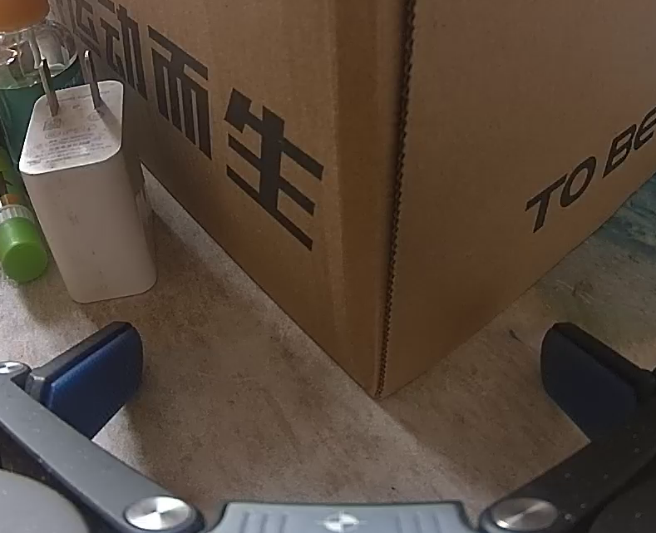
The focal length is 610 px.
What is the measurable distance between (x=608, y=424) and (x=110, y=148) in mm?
129

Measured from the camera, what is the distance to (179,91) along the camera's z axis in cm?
14.9

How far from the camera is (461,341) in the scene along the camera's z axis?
16.5 centimetres

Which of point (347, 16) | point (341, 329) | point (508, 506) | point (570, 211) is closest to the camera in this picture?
point (508, 506)

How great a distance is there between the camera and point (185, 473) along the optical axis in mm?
140

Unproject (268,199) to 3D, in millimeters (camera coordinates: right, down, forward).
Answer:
(-13, -15, 138)

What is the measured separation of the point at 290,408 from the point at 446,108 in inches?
3.42

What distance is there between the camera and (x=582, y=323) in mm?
169

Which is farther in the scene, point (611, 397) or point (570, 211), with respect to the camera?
point (570, 211)

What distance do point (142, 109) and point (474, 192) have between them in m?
0.112

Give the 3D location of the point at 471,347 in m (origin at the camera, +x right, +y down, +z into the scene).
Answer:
(0.038, 0.022, 0.165)

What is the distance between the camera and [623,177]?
188 mm

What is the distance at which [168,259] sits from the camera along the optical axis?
0.189 metres

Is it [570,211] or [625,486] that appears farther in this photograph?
[570,211]

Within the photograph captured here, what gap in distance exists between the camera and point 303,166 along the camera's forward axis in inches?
4.58

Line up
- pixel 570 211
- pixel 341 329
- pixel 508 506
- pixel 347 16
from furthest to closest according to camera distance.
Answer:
pixel 570 211, pixel 341 329, pixel 347 16, pixel 508 506

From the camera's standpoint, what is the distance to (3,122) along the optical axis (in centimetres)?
18.4

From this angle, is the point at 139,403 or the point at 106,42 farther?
the point at 106,42

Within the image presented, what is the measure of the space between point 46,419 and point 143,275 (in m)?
0.099

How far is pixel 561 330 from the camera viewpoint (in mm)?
126

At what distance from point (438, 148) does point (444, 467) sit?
0.078 m

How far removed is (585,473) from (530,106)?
7.8 centimetres

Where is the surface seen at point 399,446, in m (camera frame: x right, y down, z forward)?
(0.017, 0.044, 0.145)
